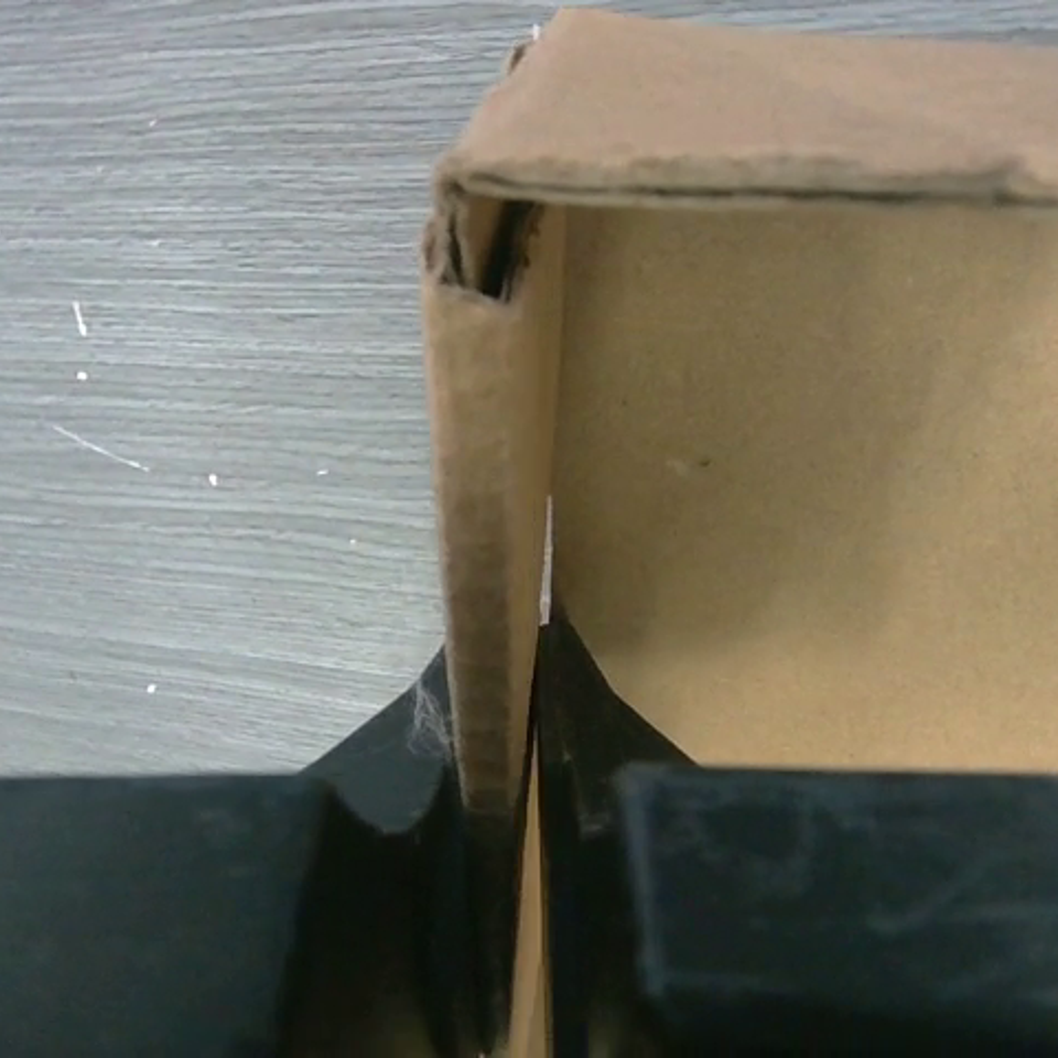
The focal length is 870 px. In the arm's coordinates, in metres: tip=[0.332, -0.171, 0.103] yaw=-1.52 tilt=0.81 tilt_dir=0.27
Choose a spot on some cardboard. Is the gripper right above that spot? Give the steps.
Cardboard: at (838, 325)
Spot straight below the gripper: (568, 577)
Offset right in the image: about 0.059 m
Offset up in the image: about 0.058 m
Image right, in the arm's axes = (cos(yaw), sin(yaw)) = (cos(-1.52), sin(-1.52)) = (0.051, -0.999)
Image up, in the arm's axes = (-sin(yaw), cos(yaw)) = (0.999, 0.051)
Move = offset right * image right + offset up * image up = 0.059 * (0.051, -0.999) + 0.058 * (0.999, 0.051) = (0.061, -0.056) m
Target = tip + move = (0.332, -0.171) + (0.061, -0.056) = (0.393, -0.227) m
Distance to move = sqrt(0.061^2 + (-0.056)^2) = 0.083 m
Lined up (within 0.02 m)? 0.083 >= 0.02, so no
